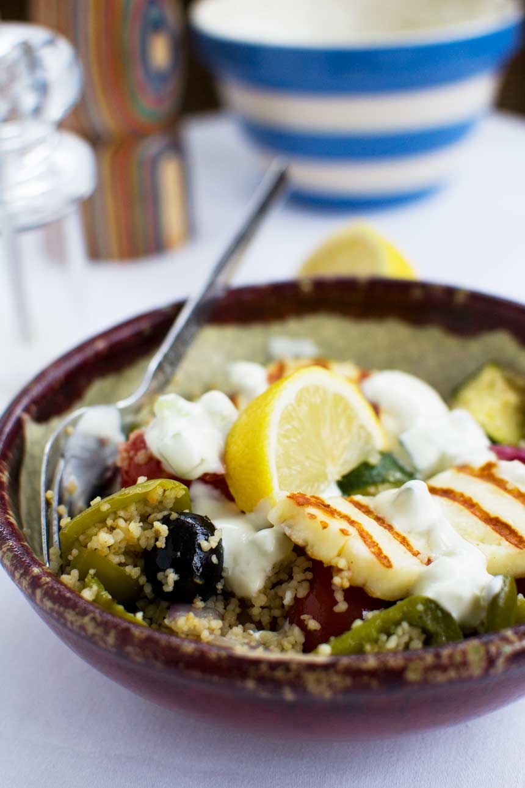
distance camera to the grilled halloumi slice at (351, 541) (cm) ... 40.7
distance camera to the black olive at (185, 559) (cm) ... 40.9
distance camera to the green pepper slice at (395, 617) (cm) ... 39.4
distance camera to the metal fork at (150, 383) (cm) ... 49.9
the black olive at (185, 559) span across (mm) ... 23
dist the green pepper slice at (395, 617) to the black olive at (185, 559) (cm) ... 6.5
